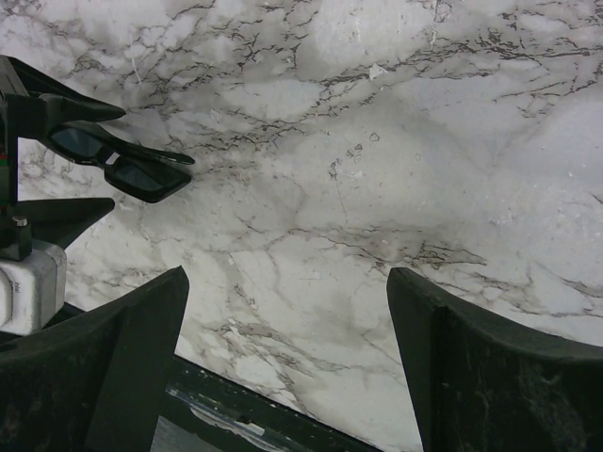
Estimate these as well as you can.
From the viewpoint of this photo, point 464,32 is 184 mm away.
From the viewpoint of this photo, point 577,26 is 165 mm away.
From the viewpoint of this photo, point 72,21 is 303 mm away.
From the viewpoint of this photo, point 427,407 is 107 mm away.
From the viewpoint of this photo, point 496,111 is 191 mm away.
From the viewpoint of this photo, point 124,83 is 302 mm away.
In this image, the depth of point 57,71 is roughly 334 mm.
